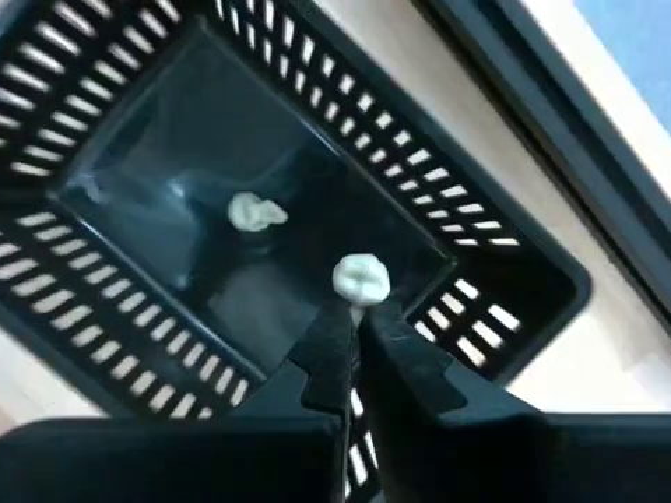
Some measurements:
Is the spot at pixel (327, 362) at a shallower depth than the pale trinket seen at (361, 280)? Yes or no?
Yes
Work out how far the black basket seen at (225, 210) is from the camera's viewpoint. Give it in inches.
6.4 in
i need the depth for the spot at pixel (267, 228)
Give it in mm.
164 mm
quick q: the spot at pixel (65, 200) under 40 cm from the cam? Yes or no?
Yes
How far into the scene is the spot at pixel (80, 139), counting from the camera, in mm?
148 mm
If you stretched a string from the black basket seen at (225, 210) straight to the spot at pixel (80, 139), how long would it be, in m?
0.053 m
